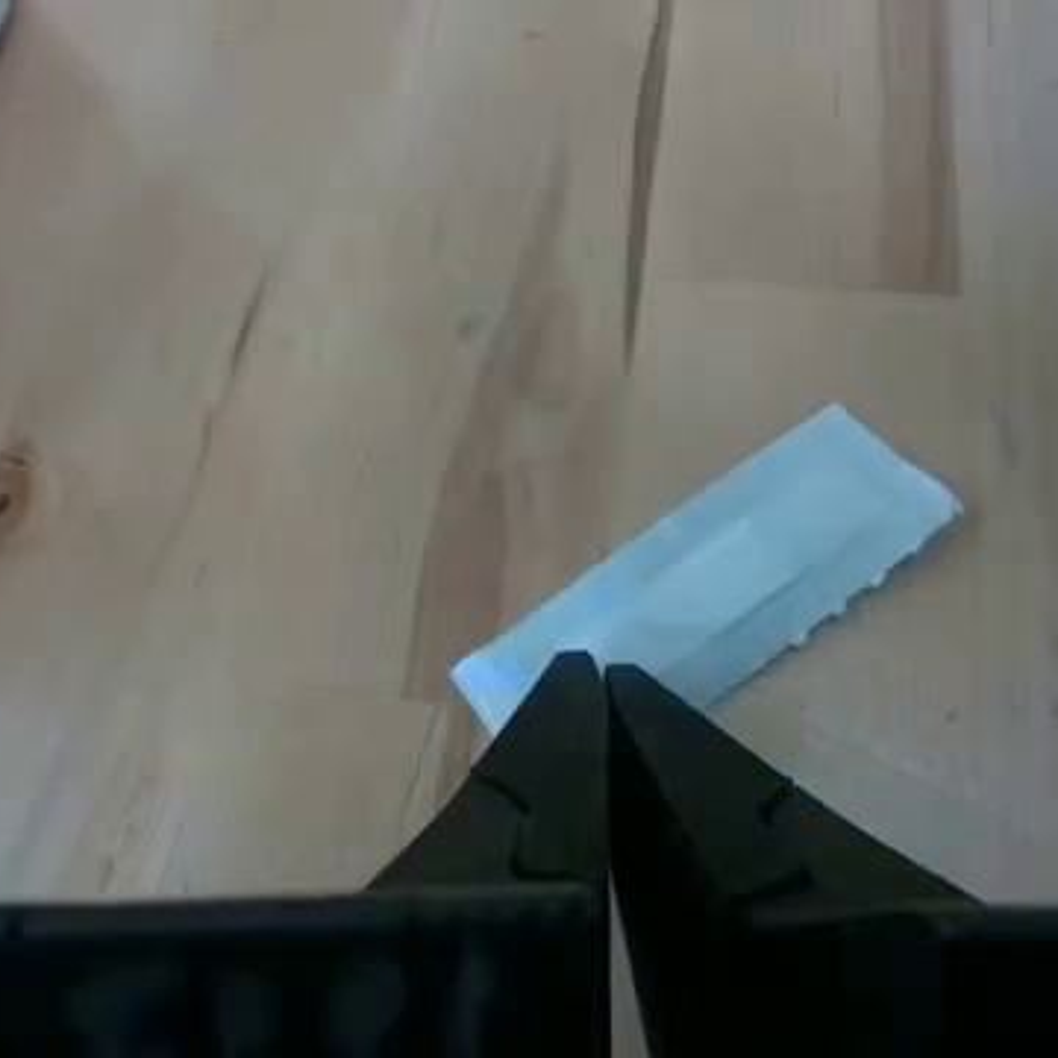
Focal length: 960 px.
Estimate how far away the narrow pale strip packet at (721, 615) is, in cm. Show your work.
Physical size ≈ 2.2 cm
Endpoints: (655, 521), (760, 670)
Size in pixels = sqrt((760 - 655)^2 + (670 - 521)^2) = 182 px
Depth = focal length * physical size / size in pixels = 960 * 2.2 / 182 = 11.6 cm
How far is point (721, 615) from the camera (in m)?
0.113
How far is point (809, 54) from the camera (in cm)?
14.5
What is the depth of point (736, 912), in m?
0.060
